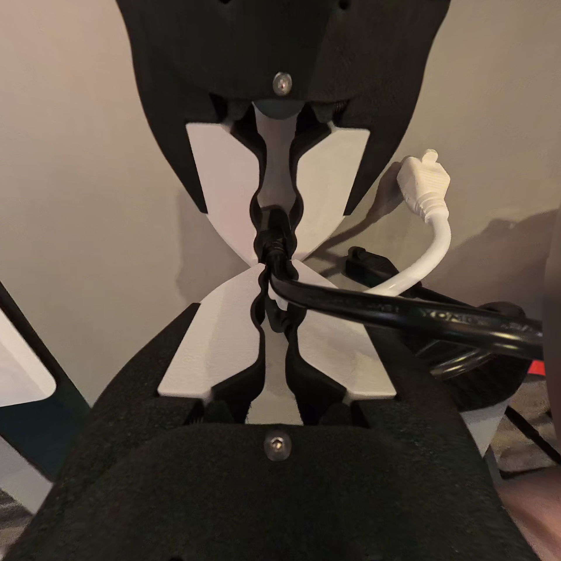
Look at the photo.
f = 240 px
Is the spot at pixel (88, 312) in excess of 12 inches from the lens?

no

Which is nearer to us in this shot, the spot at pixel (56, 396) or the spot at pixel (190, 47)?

spot at pixel (190, 47)

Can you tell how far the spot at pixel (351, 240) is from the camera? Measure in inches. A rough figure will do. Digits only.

9

